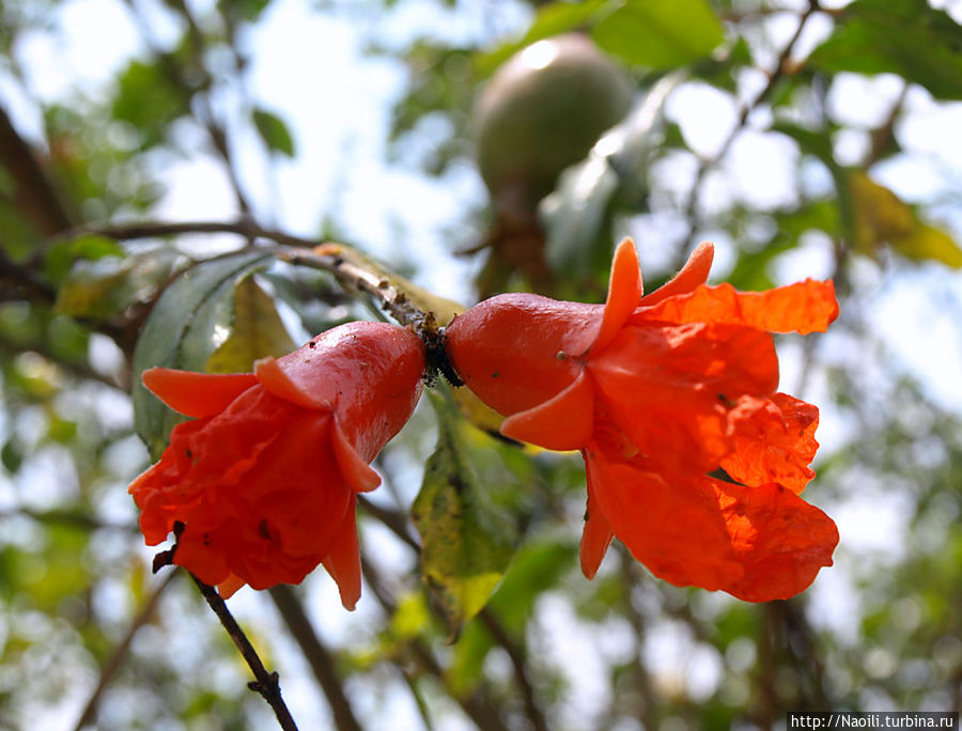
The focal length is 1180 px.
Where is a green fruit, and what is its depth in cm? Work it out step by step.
Pixel: (546, 114)
Edges: (489, 189), (598, 48)
Size in pixels = √((598 - 489)² + (189 - 48)²) = 178 px
Actual size ≈ 4.9 cm
Distance = focal length · actual size / size in pixels = 1180 · 4.9 / 178 = 32.5 cm
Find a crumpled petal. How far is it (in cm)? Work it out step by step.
Pixel: (714, 528)
Edges: (594, 492), (829, 564)
Size in pixels = √((829 - 594)² + (564 - 492)²) = 246 px
Actual size ≈ 3.3 cm
Distance = focal length · actual size / size in pixels = 1180 · 3.3 / 246 = 15.8 cm
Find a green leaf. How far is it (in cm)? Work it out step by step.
Pixel: (459, 526)
Edges: (441, 395), (456, 635)
Size in pixels = √((456 - 441)² + (635 - 395)²) = 240 px
Actual size ≈ 4.4 cm
Distance = focal length · actual size / size in pixels = 1180 · 4.4 / 240 = 21.6 cm
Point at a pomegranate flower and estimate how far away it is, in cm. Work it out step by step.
Pixel: (668, 419)
Edges: (508, 294), (828, 554)
Size in pixels = √((828 - 508)² + (554 - 294)²) = 412 px
Actual size ≈ 5.5 cm
Distance = focal length · actual size / size in pixels = 1180 · 5.5 / 412 = 15.8 cm
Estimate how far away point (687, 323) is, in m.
0.158
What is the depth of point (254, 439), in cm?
15.2
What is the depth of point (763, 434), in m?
0.157
